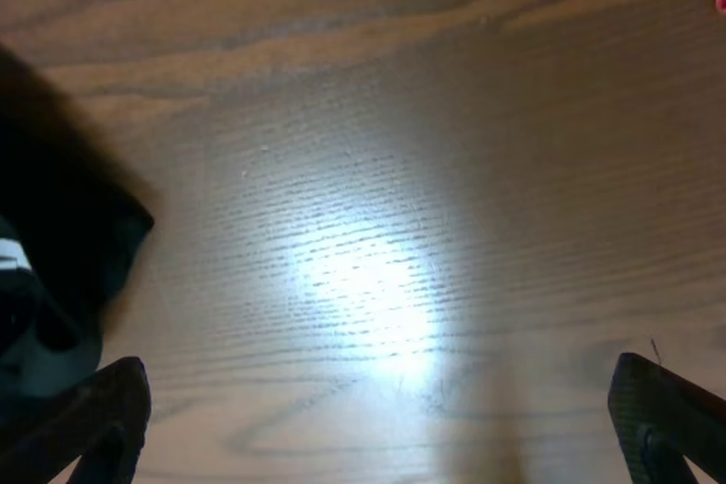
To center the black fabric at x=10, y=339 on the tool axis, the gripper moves 19.0 centimeters left and 8.4 centimeters down.
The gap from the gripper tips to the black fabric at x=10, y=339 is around 24.0 centimeters.
